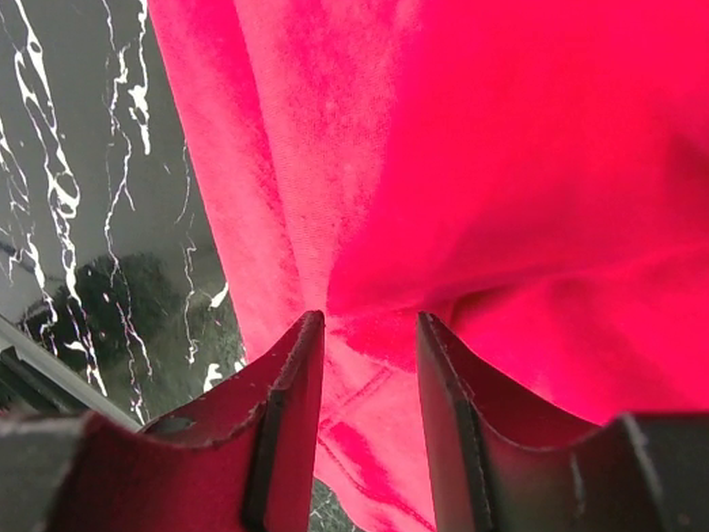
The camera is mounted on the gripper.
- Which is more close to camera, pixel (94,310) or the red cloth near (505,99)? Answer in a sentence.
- Between pixel (94,310) and the red cloth near (505,99), the one that comes first in depth is the red cloth near (505,99).
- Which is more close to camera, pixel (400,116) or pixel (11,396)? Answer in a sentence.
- Between pixel (400,116) and pixel (11,396), the one that comes first in depth is pixel (400,116).
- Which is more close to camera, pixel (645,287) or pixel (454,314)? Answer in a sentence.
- Between pixel (645,287) and pixel (454,314), the one that comes first in depth is pixel (645,287).
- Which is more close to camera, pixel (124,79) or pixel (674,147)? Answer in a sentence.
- Between pixel (124,79) and pixel (674,147), the one that comes first in depth is pixel (674,147).
